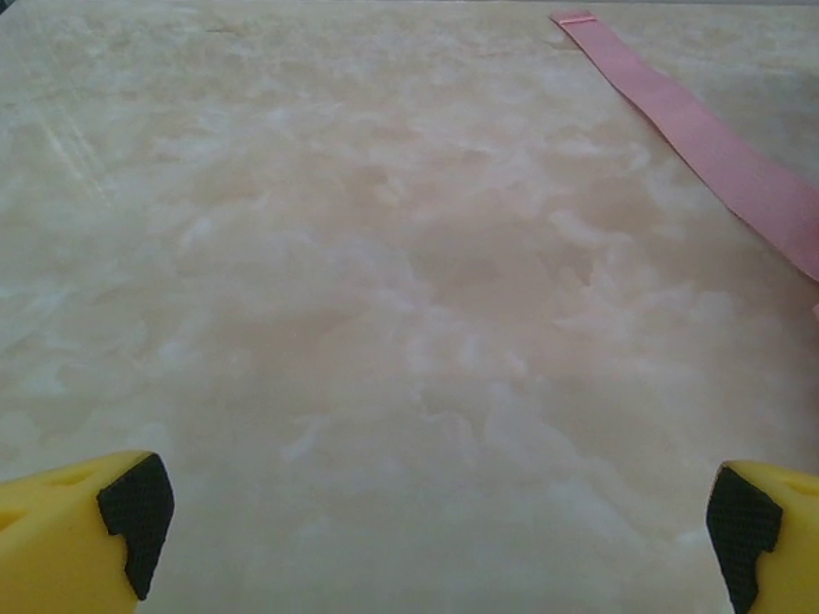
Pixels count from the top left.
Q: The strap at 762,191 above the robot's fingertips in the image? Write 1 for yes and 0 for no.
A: 1
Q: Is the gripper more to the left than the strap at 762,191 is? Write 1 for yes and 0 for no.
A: 1
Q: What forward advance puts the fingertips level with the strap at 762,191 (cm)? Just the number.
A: 17.0
